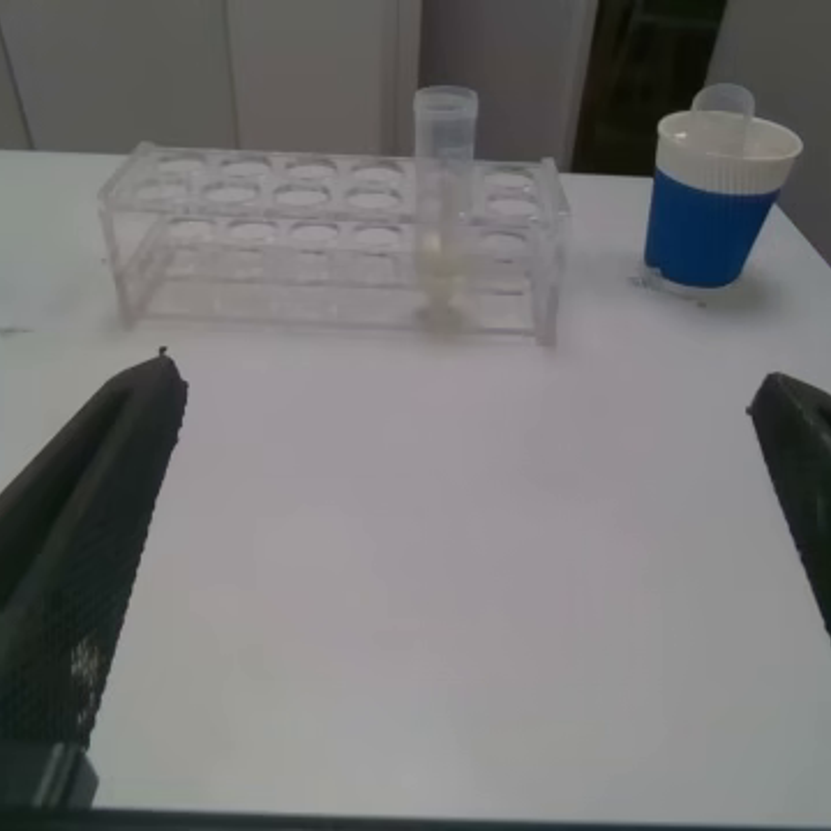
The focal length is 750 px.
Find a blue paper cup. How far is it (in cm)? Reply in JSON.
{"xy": [725, 151], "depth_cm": 40.7}
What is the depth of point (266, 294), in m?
0.42
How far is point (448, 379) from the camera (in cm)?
38.6
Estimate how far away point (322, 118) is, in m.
1.18
